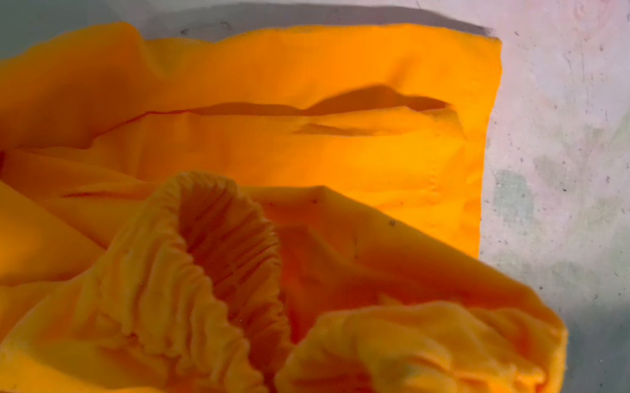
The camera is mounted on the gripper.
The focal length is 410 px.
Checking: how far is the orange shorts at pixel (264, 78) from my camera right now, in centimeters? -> Around 22.8 cm
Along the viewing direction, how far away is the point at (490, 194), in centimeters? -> Around 28.6 cm
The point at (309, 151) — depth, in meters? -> Around 0.230 m
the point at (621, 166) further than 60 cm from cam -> Nope
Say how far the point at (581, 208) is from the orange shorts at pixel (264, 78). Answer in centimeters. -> Around 25.4 cm
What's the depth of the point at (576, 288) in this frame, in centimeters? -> Around 32.1 cm
